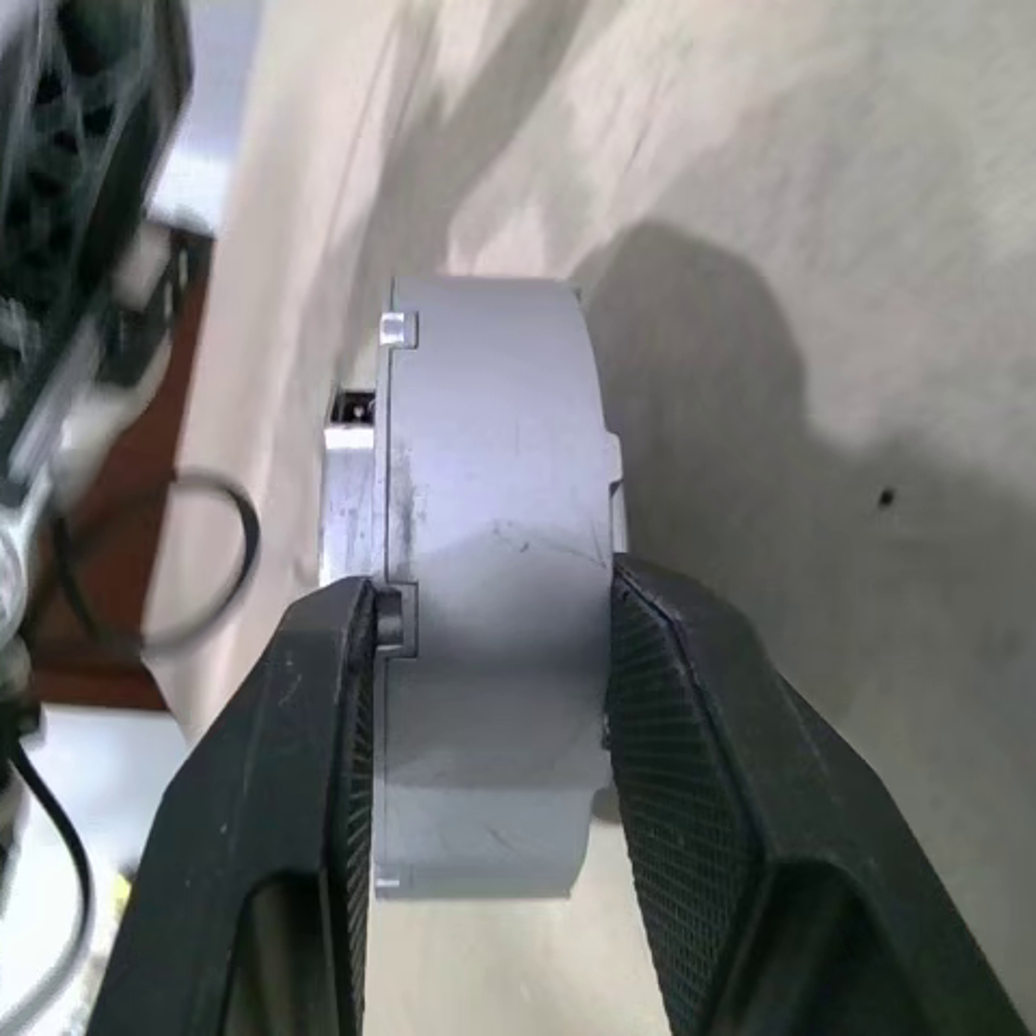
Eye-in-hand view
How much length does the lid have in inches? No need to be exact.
3

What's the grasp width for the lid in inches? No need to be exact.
1

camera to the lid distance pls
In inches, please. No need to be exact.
4

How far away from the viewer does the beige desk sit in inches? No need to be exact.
4

